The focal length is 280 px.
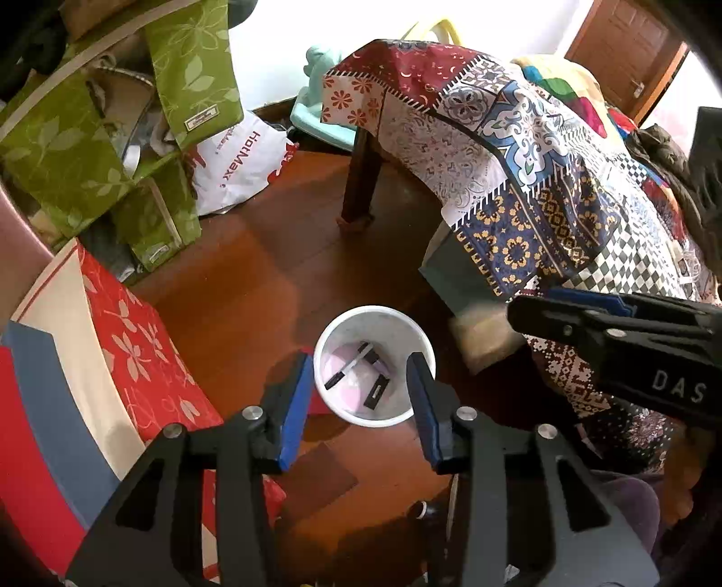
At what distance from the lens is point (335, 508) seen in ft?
1.477

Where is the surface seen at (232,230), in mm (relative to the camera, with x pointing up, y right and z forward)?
(162, -345, 673)

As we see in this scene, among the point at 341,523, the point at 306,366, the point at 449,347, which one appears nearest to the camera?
the point at 306,366

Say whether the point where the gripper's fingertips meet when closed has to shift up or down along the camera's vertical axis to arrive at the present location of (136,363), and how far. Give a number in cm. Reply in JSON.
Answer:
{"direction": "down", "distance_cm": 6.5}

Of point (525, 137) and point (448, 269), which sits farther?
point (448, 269)

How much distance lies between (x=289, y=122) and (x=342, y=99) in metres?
0.586

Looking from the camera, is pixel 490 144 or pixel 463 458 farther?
pixel 490 144

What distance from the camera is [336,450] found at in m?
0.505

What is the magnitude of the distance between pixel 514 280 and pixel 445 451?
32.4 centimetres

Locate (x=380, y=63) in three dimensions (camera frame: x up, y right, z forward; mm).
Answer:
(352, 29, 324)

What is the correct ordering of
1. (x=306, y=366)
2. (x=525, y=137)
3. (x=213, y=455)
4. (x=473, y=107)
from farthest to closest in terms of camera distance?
(x=473, y=107) → (x=525, y=137) → (x=306, y=366) → (x=213, y=455)

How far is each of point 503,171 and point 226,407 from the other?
2.092 ft

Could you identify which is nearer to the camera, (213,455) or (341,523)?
(213,455)

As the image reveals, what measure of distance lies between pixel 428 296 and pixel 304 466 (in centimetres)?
49.5

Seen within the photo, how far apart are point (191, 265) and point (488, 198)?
67.0cm

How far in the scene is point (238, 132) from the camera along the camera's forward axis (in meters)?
0.562

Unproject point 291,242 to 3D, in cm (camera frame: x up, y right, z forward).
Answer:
(12.4, -17.9, 68.7)

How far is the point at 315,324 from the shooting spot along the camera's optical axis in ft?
2.003

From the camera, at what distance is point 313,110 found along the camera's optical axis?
751mm

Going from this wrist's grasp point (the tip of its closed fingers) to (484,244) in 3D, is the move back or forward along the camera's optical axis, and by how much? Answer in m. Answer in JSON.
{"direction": "forward", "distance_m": 0.190}

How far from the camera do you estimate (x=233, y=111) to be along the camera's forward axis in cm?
36.5

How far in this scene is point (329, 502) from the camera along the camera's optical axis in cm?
45.4

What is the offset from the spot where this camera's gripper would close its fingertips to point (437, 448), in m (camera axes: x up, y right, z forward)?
(-0.010, 0.022, -0.062)

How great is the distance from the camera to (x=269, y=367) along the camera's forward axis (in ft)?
1.817

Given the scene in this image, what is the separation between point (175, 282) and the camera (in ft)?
1.915

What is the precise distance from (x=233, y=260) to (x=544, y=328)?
674 millimetres

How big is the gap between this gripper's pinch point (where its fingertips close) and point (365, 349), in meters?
0.440
